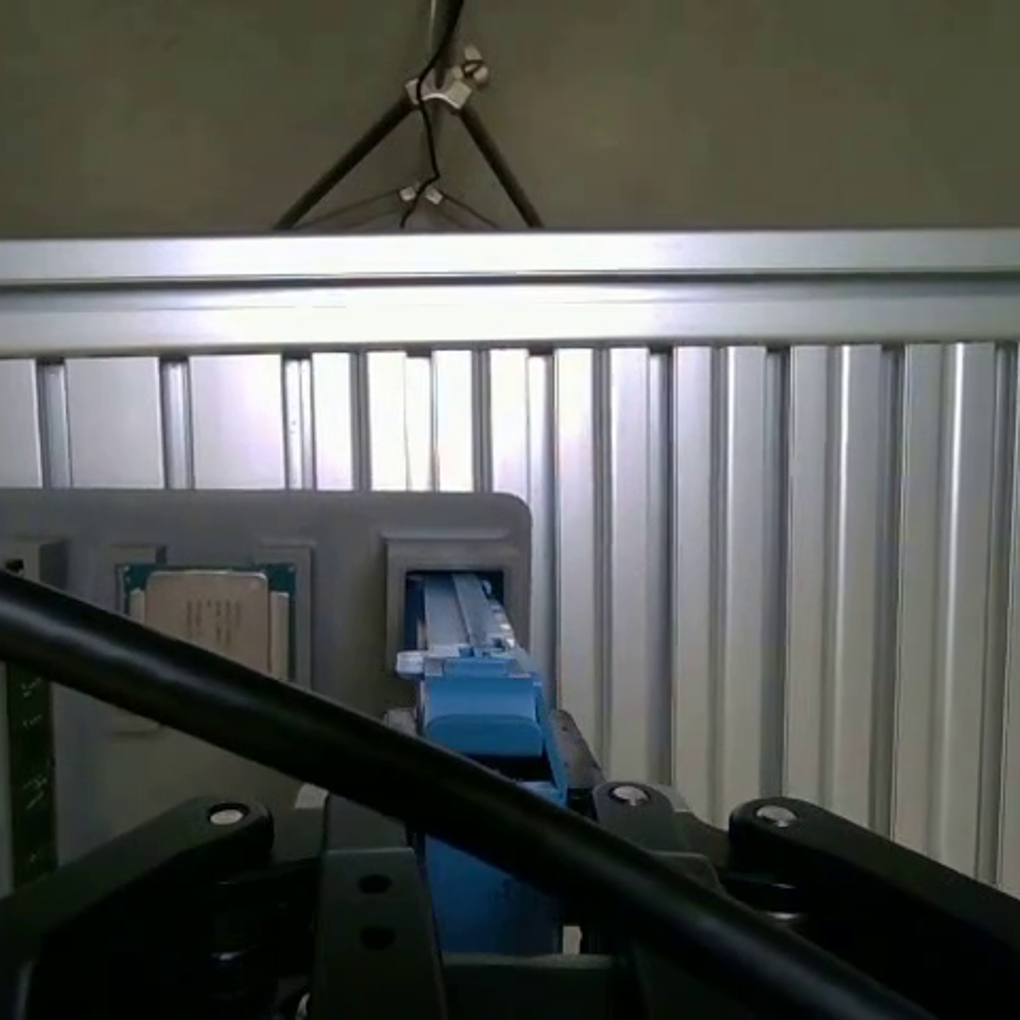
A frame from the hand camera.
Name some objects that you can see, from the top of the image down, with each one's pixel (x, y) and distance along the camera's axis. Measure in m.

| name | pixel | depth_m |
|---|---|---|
| black tripod | [453, 90] | 0.715 |
| green RAM module | [32, 802] | 0.263 |

